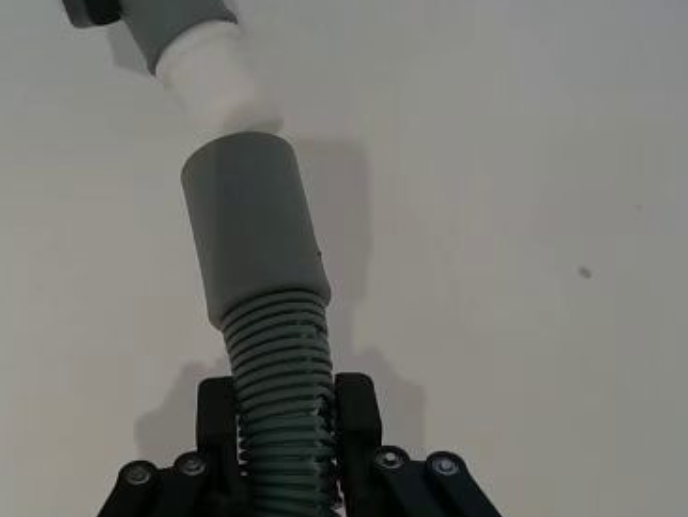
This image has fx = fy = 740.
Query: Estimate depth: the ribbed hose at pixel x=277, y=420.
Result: Approximately 6.2 inches.
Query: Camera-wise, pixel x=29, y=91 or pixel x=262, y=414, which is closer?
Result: Closer: pixel x=262, y=414
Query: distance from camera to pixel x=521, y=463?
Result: Estimated at 10.5 inches.
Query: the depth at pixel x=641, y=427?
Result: Close to 11.2 inches.
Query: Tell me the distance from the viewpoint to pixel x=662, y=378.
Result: It's roughly 11.6 inches from the lens.
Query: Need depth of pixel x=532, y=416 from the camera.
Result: About 10.8 inches from the camera.
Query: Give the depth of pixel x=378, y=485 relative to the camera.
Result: 5.9 inches.
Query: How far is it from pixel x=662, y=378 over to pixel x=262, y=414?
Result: It comes to 7.6 inches.
